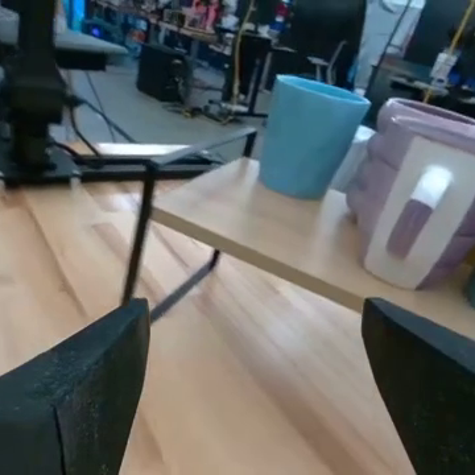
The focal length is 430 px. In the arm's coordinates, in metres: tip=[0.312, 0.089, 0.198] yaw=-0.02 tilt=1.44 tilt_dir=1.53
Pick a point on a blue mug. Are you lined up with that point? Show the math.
Blue mug: pixel (317, 112)
Going straight down, the gripper lands: below the picture
Offset right in the picture ≈ 0.069 m
Offset up in the picture ≈ 0.285 m
Picture right, in the arm's axes = (cos(yaw), sin(yaw)) = (cos(-0.02), sin(-0.02)) = (1.000, -0.020)
Picture up, in the arm's axes = (-sin(yaw), cos(yaw)) = (0.020, 1.000)
Move = offset right × picture right + offset up × picture up = 0.069 × (1.000, -0.020) + 0.285 × (0.020, 1.000) = (0.075, 0.284) m
Goal = tip + move = (0.312, 0.089) + (0.075, 0.284) = (0.387, 0.373) m
Distance to move = √(0.075² + 0.284²) = 0.294 m
Lined up (within 0.02 m)? 0.294 ≥ 0.02, so no
